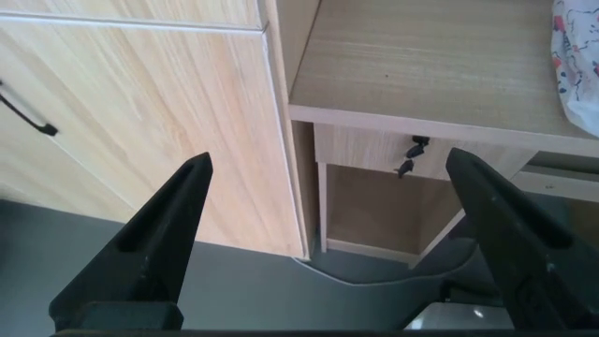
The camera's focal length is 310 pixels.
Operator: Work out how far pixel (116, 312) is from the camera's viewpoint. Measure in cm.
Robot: Looks like 6.5 cm.
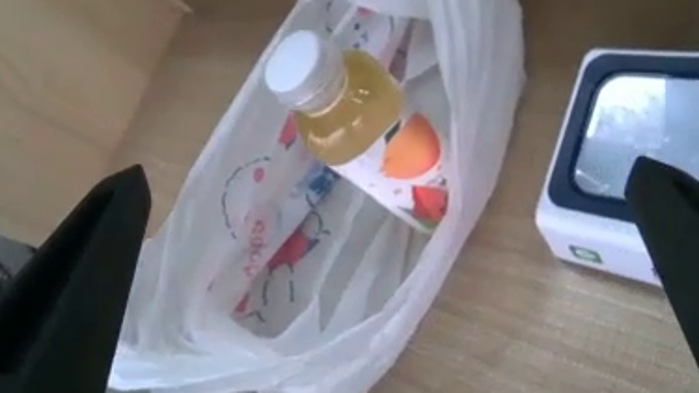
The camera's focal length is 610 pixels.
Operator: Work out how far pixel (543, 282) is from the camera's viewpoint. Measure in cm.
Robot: Looks like 35.8 cm.
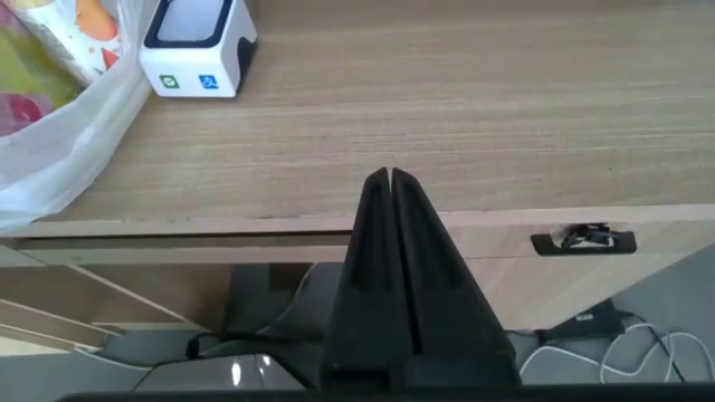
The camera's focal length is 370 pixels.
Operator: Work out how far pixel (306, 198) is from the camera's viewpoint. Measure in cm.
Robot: Looks like 31.8 cm.
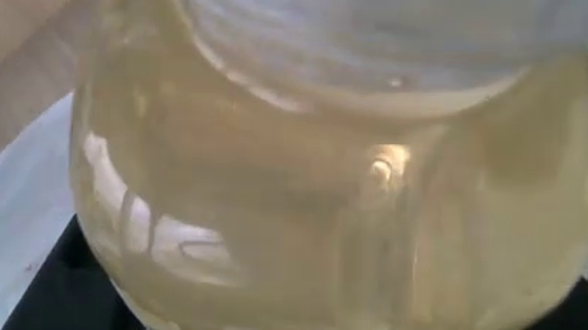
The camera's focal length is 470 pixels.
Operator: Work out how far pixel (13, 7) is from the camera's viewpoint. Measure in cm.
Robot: Looks like 43.7 cm.
